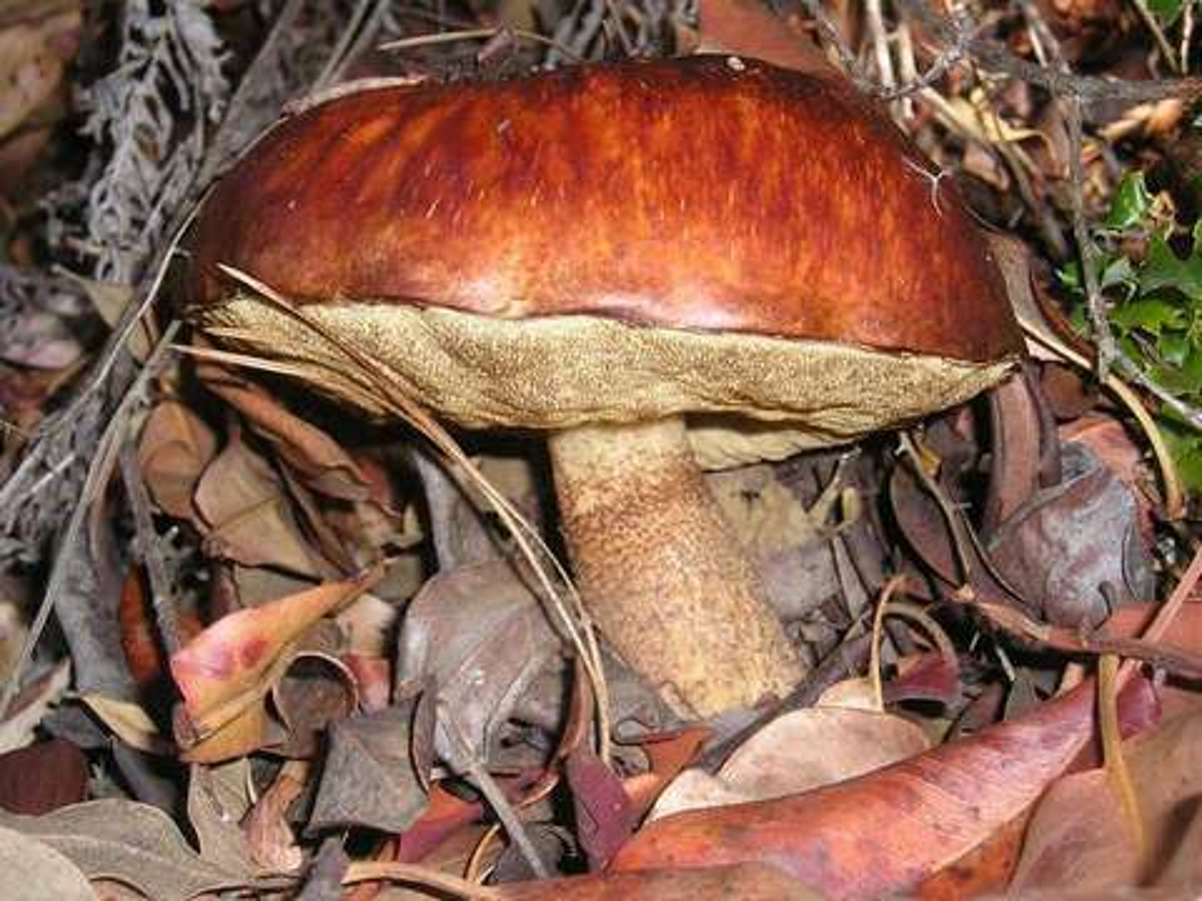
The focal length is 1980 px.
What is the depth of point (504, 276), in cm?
24.7
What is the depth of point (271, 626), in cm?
29.8
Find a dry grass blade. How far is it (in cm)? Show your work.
Location: (489, 491)
Opposite edges: (224, 266), (604, 757)
Size in pixels = sqrt((604 - 224)^2 + (757 - 266)^2) = 621 px
Real size: about 9.6 cm
Depth = focal length * real size / size in pixels = 1980 * 9.6 / 621 = 30.6 cm
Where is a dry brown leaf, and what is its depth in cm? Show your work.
Location: (797, 759)
Opposite edges: (657, 802), (917, 727)
Size in pixels = sqrt((917 - 657)^2 + (802 - 727)^2) = 271 px
Real size: about 3.8 cm
Depth = focal length * real size / size in pixels = 1980 * 3.8 / 271 = 27.8 cm
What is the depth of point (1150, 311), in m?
0.301
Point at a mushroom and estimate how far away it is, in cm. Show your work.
Location: (619, 304)
Opposite edges: (221, 191), (987, 386)
Size in pixels = sqrt((987 - 221)^2 + (386 - 191)^2) = 790 px
Real size: about 10.5 cm
Depth = focal length * real size / size in pixels = 1980 * 10.5 / 790 = 26.3 cm
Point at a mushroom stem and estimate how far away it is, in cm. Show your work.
Location: (667, 569)
Opposite edges: (582, 426), (747, 704)
Size in pixels = sqrt((747 - 582)^2 + (704 - 426)^2) = 323 px
Real size: about 5.1 cm
Depth = focal length * real size / size in pixels = 1980 * 5.1 / 323 = 31.3 cm
